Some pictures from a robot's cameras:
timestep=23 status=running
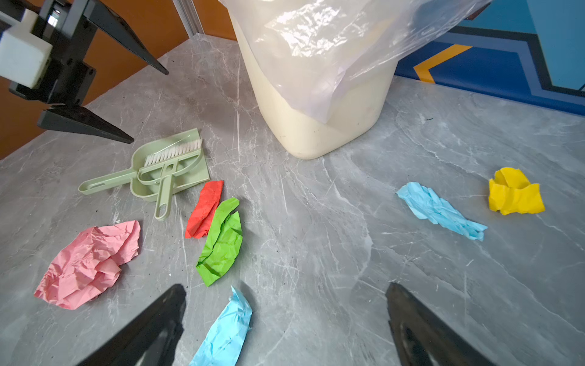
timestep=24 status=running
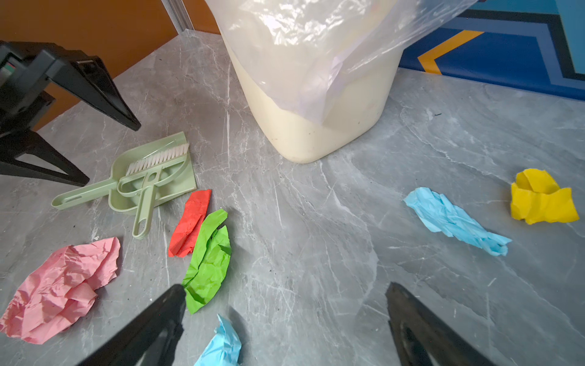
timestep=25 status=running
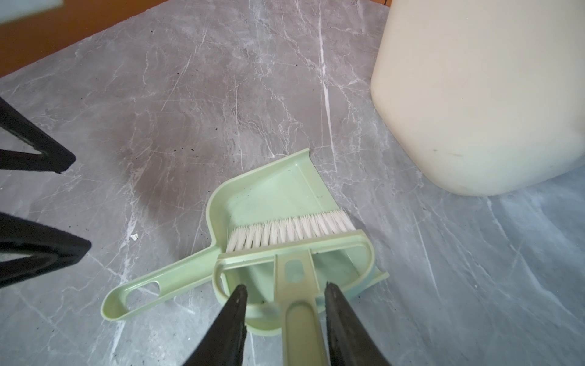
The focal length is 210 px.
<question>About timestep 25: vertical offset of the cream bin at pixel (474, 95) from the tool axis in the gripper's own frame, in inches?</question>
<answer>2.8 up</answer>
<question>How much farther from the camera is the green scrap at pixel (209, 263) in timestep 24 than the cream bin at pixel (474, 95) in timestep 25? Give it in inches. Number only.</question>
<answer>3.8</answer>
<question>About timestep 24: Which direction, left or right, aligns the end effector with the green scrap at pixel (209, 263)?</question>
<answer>left</answer>
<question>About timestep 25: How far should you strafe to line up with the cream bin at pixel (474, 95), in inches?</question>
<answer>4.9 to the right</answer>
